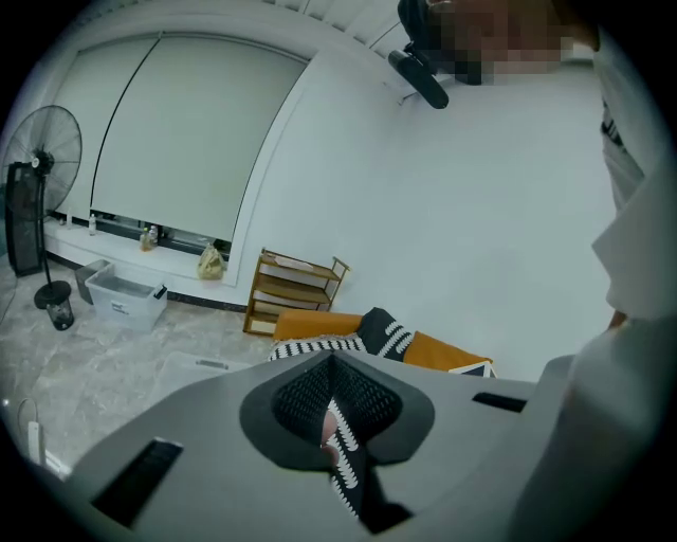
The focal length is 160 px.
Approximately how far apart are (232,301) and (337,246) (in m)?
1.120

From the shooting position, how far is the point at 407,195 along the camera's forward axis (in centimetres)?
109.3

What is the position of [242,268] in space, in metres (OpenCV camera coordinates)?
(-0.801, -0.010, 1.232)

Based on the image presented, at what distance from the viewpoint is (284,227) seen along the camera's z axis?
1.252 meters

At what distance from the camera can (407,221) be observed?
3.476 ft

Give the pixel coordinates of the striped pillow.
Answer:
(344, 466)

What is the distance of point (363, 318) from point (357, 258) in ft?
1.913

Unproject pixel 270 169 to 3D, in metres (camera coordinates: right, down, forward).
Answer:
(-0.511, -0.763, 1.044)

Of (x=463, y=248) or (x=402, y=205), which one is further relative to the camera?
(x=402, y=205)

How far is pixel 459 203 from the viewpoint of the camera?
0.754 metres

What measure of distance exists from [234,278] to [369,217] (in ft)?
4.357

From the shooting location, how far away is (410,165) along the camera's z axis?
110.3 centimetres

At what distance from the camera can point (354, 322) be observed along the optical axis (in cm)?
104.0

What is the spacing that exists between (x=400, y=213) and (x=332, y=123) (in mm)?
963

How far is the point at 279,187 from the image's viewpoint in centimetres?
112.5

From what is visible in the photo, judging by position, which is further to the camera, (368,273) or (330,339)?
(368,273)

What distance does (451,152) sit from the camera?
806 mm

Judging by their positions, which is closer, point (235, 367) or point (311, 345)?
point (235, 367)
